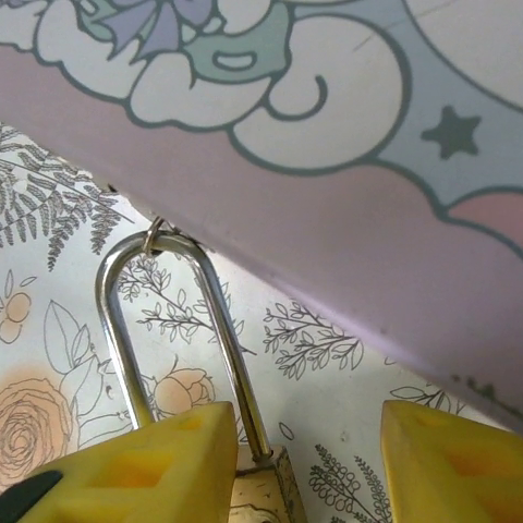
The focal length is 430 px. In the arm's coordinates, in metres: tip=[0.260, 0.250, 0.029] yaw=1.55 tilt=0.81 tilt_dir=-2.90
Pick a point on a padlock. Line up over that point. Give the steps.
Padlock: at (265, 489)
Spot straight below the gripper: (326, 420)
Gap right in the picture ≈ -0.013 m
Gap up in the picture ≈ -0.015 m
Picture right, in the arm's axes = (cos(yaw), sin(yaw)) = (cos(1.55), sin(1.55)) = (0.021, 1.000)
Picture up, in the arm's axes = (-sin(yaw), cos(yaw)) = (-1.000, 0.021)
Move = gap right × picture right + gap up × picture up = -0.013 × (0.021, 1.000) + (-0.015) × (-1.000, 0.021) = (0.015, -0.013) m
Goal = tip + move = (0.260, 0.250) + (0.015, -0.013) = (0.275, 0.237) m
Distance to move = √(0.015² + (-0.013)²) = 0.01985 m
Already lined up (within 0.02 m)? 0.01985 < 0.02, so yes
